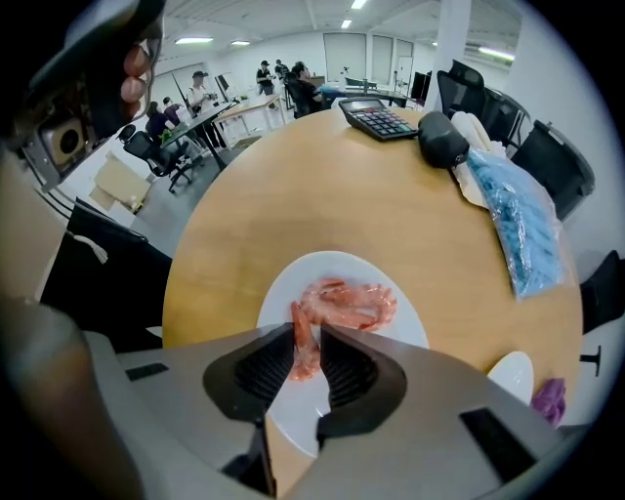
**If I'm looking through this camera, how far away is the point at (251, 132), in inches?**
Close to 83.9 inches.

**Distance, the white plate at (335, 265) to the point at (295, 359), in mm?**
They're about 84 millimeters apart.

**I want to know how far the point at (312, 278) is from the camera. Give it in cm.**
Roughly 11.6 centimeters from the viewpoint.

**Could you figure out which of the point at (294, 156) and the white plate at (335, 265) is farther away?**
That would be the point at (294, 156).

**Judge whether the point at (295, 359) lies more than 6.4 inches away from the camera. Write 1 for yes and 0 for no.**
0

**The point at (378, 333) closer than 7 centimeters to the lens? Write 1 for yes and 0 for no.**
0

